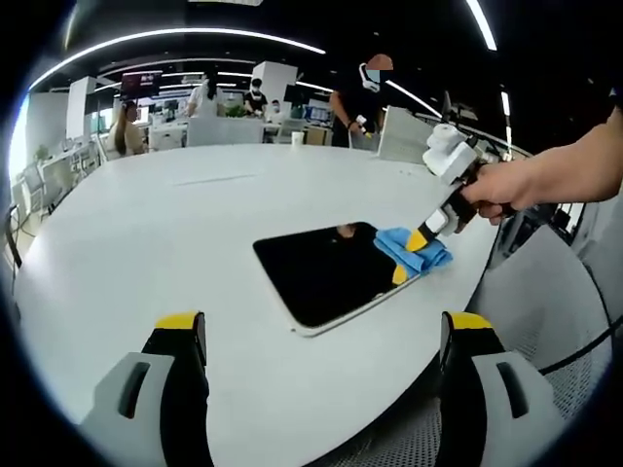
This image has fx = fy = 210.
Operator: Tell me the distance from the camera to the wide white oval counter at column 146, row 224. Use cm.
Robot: Its depth is about 31.5 cm.
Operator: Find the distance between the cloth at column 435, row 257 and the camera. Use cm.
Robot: The camera is 27.9 cm from the cloth at column 435, row 257.
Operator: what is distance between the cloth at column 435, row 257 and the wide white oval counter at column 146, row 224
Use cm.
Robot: Straight line: 53.9 cm.
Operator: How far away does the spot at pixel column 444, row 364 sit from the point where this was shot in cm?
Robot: The depth is 7.0 cm.
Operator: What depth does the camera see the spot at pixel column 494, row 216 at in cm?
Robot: Estimated at 21.8 cm.
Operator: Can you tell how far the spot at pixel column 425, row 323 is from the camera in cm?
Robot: That's 22.4 cm.
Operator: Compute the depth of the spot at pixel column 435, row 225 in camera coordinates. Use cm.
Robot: The camera is 25.1 cm from the spot at pixel column 435, row 225.
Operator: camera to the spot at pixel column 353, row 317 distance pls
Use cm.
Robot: It's roughly 22.6 cm from the lens.
